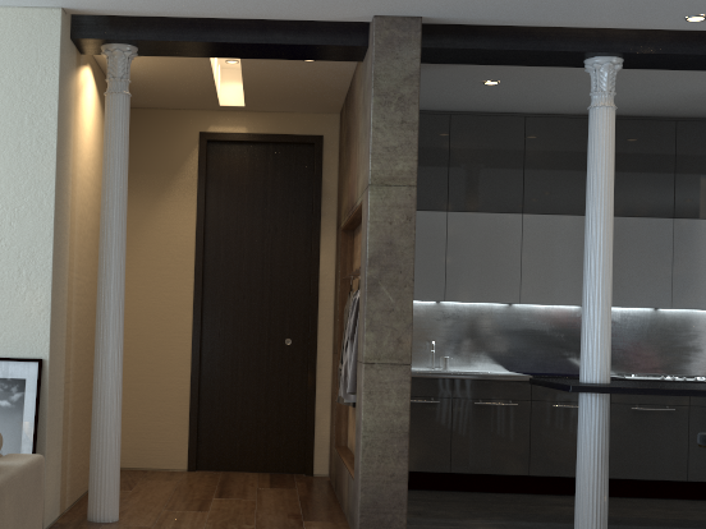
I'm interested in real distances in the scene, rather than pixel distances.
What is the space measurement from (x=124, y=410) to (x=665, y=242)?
4.57 meters

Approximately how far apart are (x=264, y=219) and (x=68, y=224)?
2838 mm

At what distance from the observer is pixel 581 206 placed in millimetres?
9315

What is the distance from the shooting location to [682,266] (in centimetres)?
935

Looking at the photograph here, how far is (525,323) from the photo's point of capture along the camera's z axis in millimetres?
9602

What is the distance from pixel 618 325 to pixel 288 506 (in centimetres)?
351

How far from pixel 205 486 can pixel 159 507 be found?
3.68 ft

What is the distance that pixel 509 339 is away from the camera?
9581 millimetres

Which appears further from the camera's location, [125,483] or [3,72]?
[125,483]

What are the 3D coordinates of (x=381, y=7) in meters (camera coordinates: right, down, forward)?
(0.15, -1.42, 6.37)

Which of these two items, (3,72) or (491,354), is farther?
(491,354)

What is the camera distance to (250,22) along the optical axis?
6778 mm

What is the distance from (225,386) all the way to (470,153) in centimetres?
274

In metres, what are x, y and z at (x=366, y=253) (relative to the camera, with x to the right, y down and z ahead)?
(0.07, -0.06, 6.48)

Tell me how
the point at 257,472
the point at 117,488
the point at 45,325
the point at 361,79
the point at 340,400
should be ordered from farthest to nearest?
the point at 257,472
the point at 340,400
the point at 361,79
the point at 117,488
the point at 45,325

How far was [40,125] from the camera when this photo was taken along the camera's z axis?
6.36 m

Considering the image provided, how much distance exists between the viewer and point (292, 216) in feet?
31.0

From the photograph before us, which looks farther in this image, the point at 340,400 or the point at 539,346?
the point at 539,346

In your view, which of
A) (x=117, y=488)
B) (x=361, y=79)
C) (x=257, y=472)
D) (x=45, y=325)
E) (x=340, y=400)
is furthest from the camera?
(x=257, y=472)

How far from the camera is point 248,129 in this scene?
939cm

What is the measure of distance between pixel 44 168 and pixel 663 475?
524 cm

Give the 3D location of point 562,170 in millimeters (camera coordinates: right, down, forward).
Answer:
(1656, -746, 9317)

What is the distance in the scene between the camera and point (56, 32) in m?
6.40
